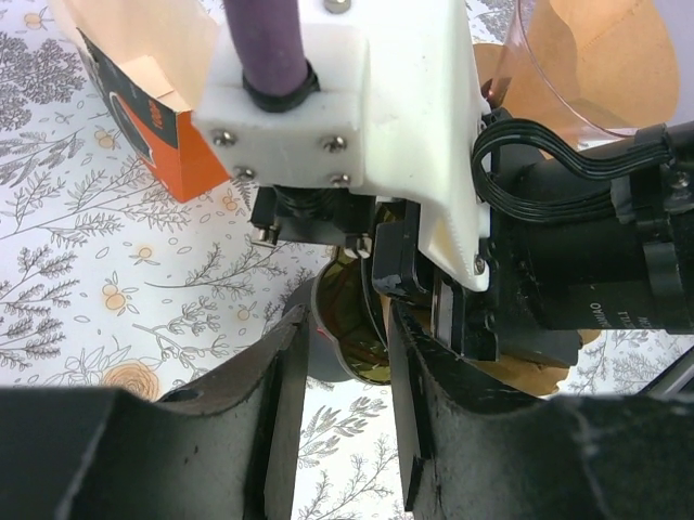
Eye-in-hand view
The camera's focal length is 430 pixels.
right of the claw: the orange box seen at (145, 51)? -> nope
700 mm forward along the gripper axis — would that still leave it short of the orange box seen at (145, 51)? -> nope
